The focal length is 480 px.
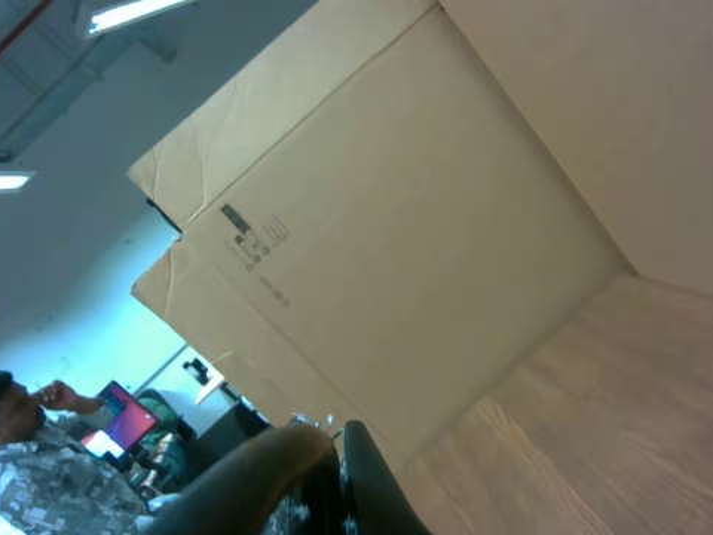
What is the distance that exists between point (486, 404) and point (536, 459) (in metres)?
0.208

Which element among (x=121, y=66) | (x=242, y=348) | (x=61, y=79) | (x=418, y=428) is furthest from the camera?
(x=121, y=66)

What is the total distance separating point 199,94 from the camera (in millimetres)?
3698

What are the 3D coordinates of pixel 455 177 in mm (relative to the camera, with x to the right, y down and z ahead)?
(195, -179, 966)

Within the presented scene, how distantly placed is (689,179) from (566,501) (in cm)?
46.8

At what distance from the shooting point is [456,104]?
939 mm

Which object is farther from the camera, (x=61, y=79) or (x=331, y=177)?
(x=61, y=79)

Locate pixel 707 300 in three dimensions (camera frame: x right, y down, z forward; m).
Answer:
(0.554, 0.053, 0.775)

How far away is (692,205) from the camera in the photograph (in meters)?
0.641

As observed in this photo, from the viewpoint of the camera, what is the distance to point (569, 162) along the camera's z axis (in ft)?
2.721

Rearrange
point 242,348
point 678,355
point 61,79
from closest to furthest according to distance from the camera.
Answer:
point 678,355 → point 242,348 → point 61,79

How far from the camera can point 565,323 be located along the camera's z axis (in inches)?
40.69

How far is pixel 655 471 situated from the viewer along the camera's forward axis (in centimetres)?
64.2

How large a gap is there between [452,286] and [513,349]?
8.00 inches

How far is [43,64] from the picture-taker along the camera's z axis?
10.552 ft

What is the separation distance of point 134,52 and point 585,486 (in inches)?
159.18

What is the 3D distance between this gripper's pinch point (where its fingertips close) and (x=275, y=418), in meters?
0.938

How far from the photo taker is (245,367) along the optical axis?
95.1cm

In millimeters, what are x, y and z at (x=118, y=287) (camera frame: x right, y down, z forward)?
(-1933, 163, 3821)

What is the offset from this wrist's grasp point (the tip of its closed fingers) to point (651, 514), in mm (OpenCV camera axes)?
(366, 270, 508)

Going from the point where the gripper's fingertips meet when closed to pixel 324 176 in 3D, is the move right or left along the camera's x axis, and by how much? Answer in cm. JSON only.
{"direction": "left", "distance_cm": 5.9}

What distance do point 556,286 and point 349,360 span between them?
471 mm

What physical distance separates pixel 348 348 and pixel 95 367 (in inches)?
143.36

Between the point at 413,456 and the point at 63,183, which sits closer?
the point at 413,456

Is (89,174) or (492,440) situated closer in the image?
(492,440)

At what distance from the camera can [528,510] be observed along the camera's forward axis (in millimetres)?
730

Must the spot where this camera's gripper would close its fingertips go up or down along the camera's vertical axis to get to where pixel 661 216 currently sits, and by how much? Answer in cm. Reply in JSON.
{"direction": "up", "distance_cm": 10.9}
